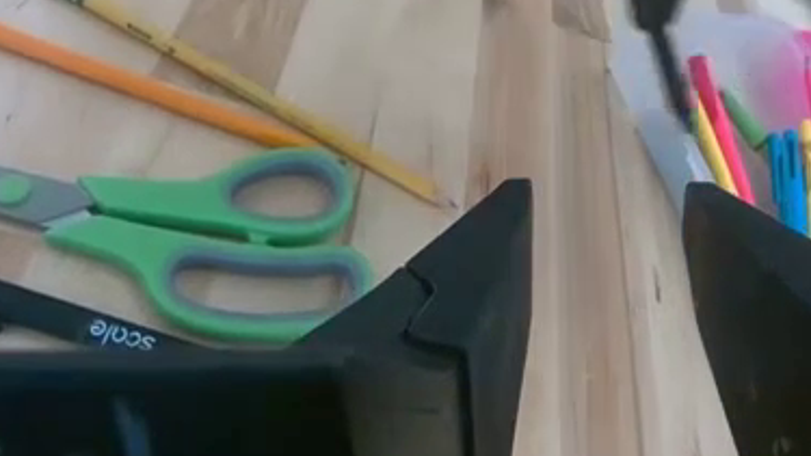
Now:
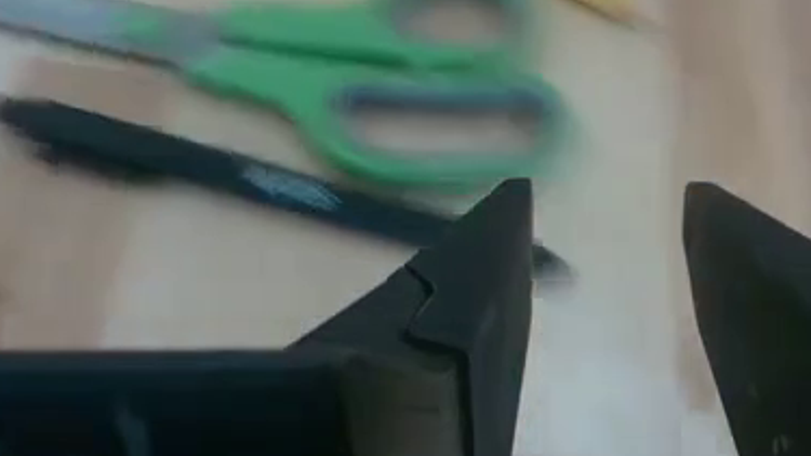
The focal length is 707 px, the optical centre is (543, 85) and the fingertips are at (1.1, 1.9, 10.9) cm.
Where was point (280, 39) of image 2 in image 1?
[135, 209]
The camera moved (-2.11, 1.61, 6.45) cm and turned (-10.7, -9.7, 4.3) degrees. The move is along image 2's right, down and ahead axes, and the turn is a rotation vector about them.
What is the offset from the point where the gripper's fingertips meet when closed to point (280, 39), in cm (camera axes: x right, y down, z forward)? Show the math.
In image 1: (135, 209)
Lens distortion: small
Without the rotation = (135, 209) rotated by (10.7, 9.7, -4.3) degrees = (292, 94)
Shift in y = 94 - 39 = 55 px
Pixels from centre = 94 - 85 = 9 px
Depth = (focal length × move down - pixels from centre × move ahead) / shift = (707 × 1.61 - 9 × 6.45) / 55 = (1138.27 - 58.05) / 55 = 1080.22 / 55 = 19.6 cm
Right of the camera = (x - centre x) × depth / focal length = (280 - 543) × 19.6 / 707 = -7.3 cm
Down from the camera = (y - centre y) × depth / focal length = (39 - 85) × 19.6 / 707 = -1.3 cm
From the fingertips = (right, down, depth) - fingertips = (-7.3, -1.3, 19.6) - (1.1, 1.9, 10.9) = (-8.4, -3.2, 8.7) cm
Would closing now pinch that exact spot? no
